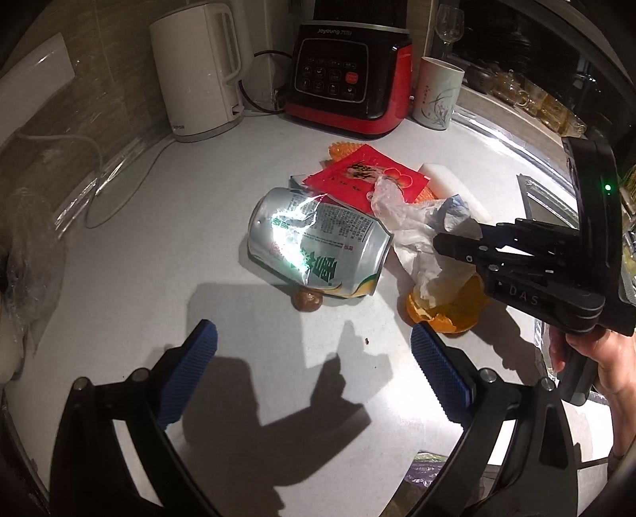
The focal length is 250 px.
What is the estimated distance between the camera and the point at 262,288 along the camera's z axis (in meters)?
0.217

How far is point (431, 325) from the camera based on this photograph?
17.5 cm

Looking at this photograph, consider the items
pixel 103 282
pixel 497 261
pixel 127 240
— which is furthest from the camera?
pixel 127 240

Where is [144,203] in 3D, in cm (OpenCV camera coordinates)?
(-24.4, -8.0, 28.6)

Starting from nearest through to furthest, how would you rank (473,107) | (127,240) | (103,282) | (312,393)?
(312,393)
(103,282)
(127,240)
(473,107)

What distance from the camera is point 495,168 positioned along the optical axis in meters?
0.334

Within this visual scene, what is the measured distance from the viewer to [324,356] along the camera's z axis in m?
0.184

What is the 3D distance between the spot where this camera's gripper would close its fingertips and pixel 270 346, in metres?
0.076

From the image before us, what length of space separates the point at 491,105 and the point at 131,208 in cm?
70.5

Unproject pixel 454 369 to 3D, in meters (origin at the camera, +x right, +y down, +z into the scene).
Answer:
(0.052, 0.041, 0.073)

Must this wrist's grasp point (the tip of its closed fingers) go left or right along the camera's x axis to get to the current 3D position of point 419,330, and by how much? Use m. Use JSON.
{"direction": "right", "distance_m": 0.051}

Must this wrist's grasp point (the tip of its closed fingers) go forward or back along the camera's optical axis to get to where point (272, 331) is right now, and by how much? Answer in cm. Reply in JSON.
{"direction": "forward", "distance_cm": 6.4}

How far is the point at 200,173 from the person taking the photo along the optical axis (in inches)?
12.33

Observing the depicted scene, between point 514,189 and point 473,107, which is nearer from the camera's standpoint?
point 514,189

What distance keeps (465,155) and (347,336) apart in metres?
0.379

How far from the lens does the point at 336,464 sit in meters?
0.135

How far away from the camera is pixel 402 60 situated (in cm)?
26.6

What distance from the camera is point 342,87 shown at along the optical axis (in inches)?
11.69

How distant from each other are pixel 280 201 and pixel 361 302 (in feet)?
0.356

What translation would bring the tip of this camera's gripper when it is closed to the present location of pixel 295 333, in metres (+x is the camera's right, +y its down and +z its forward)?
(-0.015, 0.026, 0.064)

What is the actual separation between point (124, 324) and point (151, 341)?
0.147ft

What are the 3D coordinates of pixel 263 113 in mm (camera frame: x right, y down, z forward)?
(-99, -286, 414)

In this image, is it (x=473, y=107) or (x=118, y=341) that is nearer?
(x=118, y=341)

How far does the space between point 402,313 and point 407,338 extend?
2.3cm

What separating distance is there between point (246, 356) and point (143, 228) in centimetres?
21.8

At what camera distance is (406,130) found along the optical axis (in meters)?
0.380

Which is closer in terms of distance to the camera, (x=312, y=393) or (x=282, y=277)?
(x=312, y=393)
